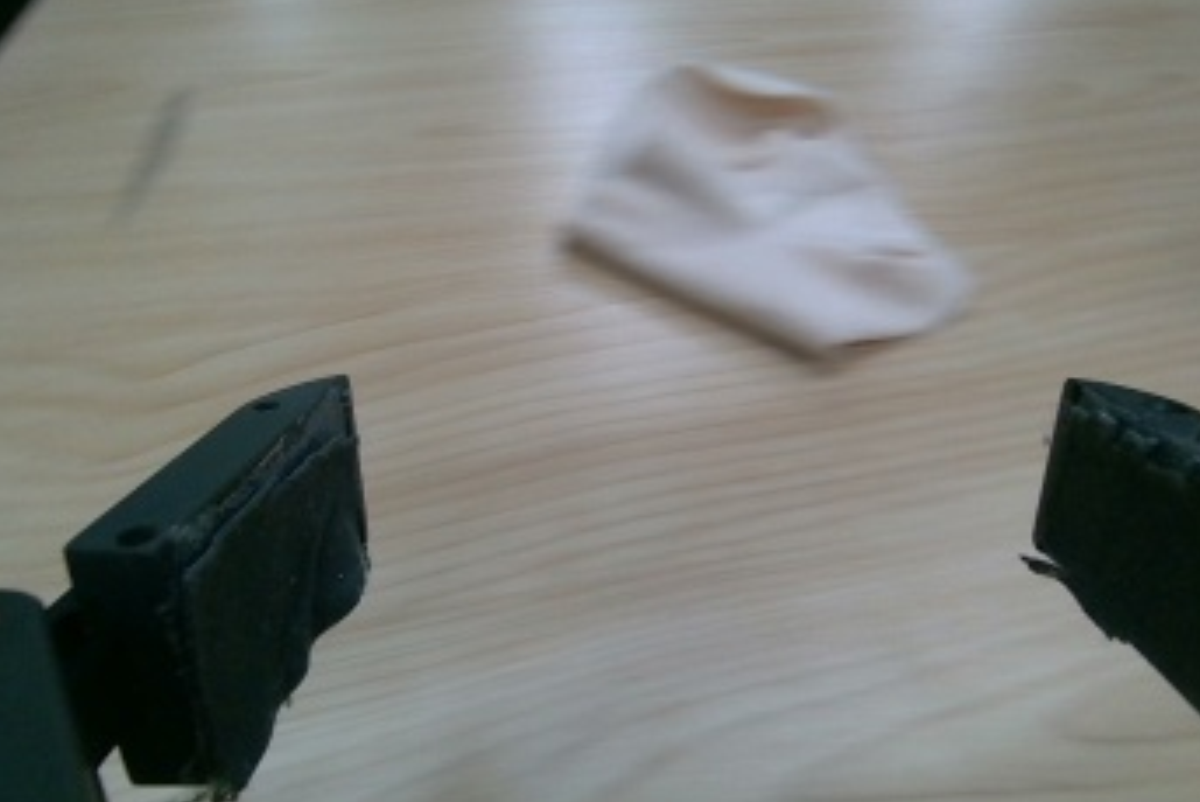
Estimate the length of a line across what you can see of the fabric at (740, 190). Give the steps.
Real span ≈ 11.5 cm
Edge pixels: (614, 133), (968, 295)
Span in the image = √((968 − 614)² + (295 − 133)²) = 389 px
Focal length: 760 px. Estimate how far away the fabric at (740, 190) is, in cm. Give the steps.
Distance from the camera = focal length × real span ÷ span in the image = 760 × 11.5 ÷ 389 = 22.5 cm
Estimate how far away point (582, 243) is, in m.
0.22
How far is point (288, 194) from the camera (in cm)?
23.3
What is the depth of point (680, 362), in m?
0.19
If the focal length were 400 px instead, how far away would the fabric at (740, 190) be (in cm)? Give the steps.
Distance from the camera = focal length × real span ÷ span in the image = 400 × 11.5 ÷ 389 = 11.8 cm
